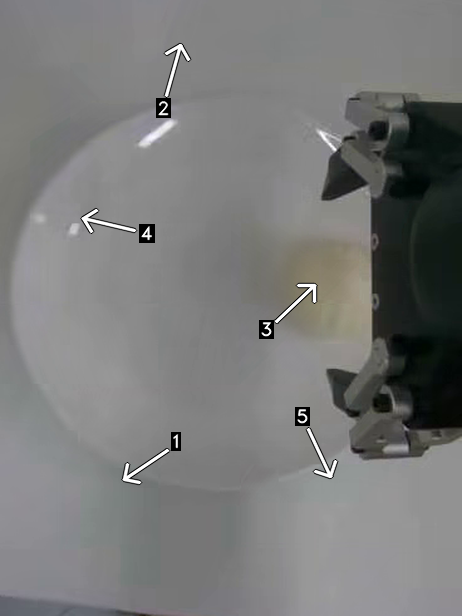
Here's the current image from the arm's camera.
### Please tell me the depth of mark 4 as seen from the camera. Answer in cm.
34.1 cm.

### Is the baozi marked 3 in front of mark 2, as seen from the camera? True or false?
True.

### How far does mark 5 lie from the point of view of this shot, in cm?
31.6 cm.

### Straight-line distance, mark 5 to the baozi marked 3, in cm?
14.9 cm.

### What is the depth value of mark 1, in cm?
31.2 cm.

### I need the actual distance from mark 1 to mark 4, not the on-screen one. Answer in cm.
20.7 cm.

